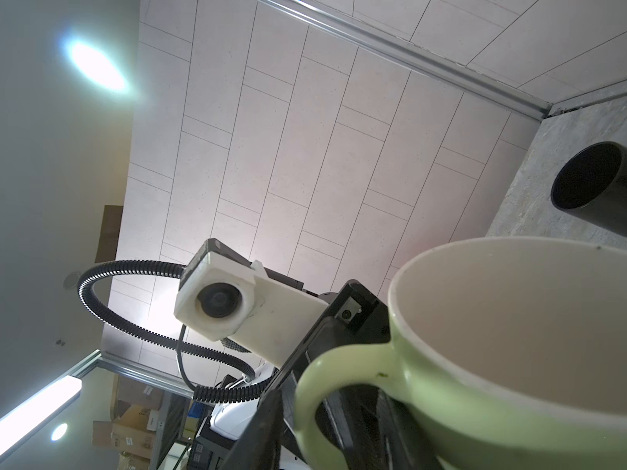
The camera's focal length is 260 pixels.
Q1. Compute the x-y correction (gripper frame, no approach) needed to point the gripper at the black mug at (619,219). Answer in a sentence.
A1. In the gripper's frame, pointing the fingers straight at the black mug at (619,219) calls for a shift of 13.2 in to the right and 0.8 in down.

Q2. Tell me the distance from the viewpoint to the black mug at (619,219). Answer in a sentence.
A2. The picture puts the black mug at (619,219) at a depth of 12.2 in.

